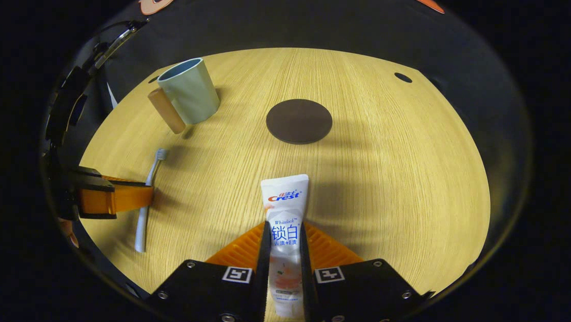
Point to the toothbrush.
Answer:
(141,230)

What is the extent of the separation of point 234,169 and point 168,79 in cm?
15.6

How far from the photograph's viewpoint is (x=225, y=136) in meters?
0.198

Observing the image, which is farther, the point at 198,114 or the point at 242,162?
the point at 198,114

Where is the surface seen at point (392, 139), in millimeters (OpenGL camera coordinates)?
(143, 31, -182)

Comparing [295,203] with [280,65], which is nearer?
[295,203]

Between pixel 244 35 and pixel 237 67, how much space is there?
0.169m

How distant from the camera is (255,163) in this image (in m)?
0.175

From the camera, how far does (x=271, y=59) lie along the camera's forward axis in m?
0.319

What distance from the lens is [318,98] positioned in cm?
22.8

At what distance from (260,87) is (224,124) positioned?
0.104m

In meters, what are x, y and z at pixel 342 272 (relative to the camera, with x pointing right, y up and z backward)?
(0.030, -0.066, -0.063)

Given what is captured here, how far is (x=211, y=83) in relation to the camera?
0.642ft

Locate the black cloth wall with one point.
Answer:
(286, 23)

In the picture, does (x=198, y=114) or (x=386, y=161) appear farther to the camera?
(x=198, y=114)

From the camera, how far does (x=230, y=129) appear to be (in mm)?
204

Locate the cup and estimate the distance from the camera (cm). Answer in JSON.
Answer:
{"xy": [190, 92], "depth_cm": 17.1}

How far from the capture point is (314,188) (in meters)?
0.157

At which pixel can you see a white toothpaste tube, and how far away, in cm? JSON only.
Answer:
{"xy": [284, 208], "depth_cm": 14.2}

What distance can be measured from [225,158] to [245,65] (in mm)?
278

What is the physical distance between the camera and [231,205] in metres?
0.151

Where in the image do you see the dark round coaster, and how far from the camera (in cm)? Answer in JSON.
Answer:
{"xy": [299, 120], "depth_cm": 20.1}
